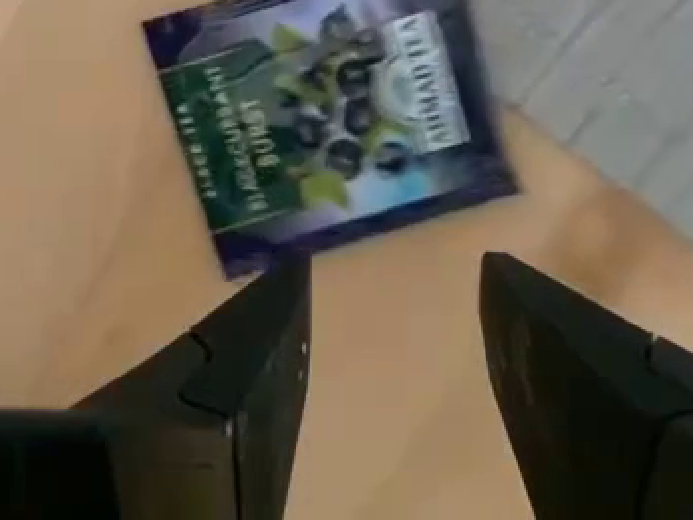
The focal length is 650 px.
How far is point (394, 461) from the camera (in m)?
0.172
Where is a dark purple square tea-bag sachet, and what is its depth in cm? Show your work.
Position in the image: (332, 104)
Endpoints: (184, 151), (480, 62)
Apparent size = sqrt((480 - 184)^2 + (151 - 62)^2) = 309 px
True size: about 7.6 cm
Depth = focal length * true size / apparent size = 650 * 7.6 / 309 = 16.0 cm
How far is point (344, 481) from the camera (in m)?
0.172
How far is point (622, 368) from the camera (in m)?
0.066
